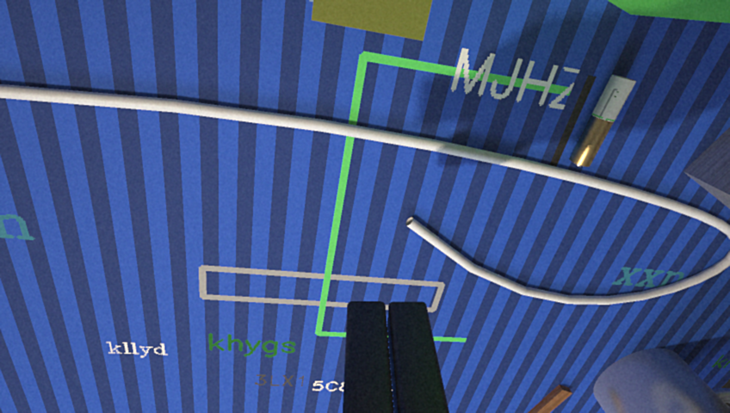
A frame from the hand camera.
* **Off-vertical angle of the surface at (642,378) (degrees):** 0
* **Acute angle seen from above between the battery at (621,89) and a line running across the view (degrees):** 77
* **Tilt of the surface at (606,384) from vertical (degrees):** 0
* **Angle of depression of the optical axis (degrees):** 60
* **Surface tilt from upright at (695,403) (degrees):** 0
